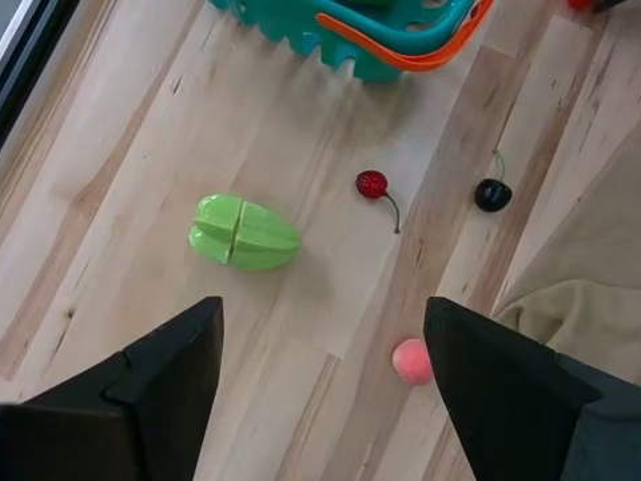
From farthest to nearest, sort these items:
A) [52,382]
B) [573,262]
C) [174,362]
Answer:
[573,262], [52,382], [174,362]

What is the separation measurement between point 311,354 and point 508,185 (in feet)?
0.66

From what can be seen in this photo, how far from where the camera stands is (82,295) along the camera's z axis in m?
0.32

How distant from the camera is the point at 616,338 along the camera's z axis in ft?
1.03

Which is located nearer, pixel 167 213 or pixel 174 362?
pixel 174 362

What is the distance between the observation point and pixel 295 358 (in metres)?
0.33

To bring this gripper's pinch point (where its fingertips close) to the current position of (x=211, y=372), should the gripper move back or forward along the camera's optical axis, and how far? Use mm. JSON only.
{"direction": "back", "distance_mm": 19}

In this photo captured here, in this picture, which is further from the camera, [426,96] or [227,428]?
[426,96]

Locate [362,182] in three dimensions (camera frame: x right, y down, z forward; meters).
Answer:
(0.031, -0.044, 0.330)

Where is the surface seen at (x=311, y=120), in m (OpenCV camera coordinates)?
(-0.007, -0.095, 0.345)

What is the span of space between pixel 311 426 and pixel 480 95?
291mm

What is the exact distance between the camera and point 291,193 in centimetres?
33.8

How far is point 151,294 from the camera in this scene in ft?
1.06

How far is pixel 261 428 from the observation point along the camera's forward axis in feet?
1.05

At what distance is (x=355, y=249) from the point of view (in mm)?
336

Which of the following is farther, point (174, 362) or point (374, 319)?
point (374, 319)

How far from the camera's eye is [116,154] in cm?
33.4

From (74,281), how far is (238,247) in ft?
0.46

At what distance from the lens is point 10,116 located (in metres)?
0.33

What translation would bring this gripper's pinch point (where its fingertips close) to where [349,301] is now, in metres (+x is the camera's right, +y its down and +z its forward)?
(0.018, 0.026, 0.222)

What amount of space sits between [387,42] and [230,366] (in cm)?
25.1

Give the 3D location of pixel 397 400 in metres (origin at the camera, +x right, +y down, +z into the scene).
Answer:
(0.057, 0.120, 0.327)

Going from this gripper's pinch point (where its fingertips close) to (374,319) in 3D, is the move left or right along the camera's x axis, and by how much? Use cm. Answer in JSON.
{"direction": "right", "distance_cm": 3.7}

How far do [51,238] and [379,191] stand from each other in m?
0.26

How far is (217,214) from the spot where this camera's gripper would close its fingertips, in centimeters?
20.4

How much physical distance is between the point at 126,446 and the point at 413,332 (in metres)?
0.30

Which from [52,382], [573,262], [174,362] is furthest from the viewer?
[573,262]
